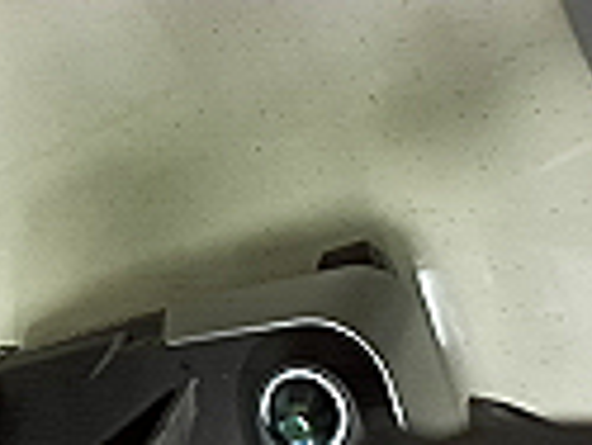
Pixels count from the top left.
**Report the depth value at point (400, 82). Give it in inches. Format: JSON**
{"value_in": 20.8}

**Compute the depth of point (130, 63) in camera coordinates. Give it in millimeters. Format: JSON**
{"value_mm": 633}

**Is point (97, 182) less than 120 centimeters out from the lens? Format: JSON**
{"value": true}

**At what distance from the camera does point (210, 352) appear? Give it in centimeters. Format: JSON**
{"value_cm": 28.3}

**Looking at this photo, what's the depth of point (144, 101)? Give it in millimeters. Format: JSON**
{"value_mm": 627}

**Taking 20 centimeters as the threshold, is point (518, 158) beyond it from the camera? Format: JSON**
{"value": true}

